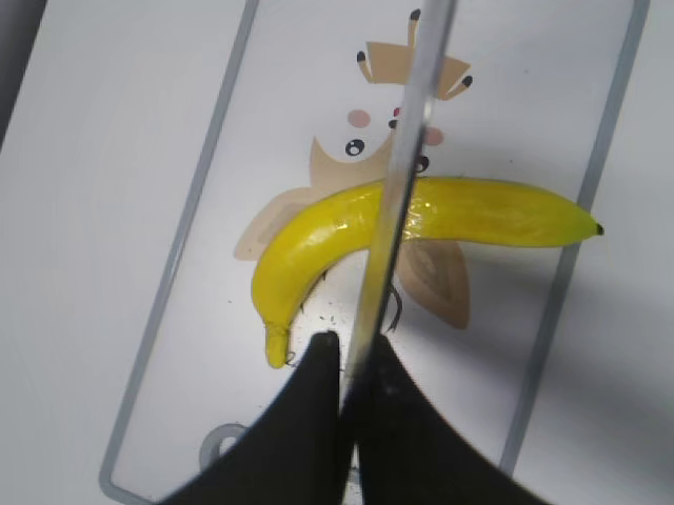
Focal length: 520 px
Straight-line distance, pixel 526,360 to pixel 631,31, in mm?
approximately 182mm

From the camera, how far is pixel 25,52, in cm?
approximately 35.6cm

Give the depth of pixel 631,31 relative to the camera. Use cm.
approximately 27.2cm

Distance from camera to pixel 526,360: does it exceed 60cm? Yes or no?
no

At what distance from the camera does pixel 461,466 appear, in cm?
approximately 6.9cm

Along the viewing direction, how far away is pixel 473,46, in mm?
approximately 287mm

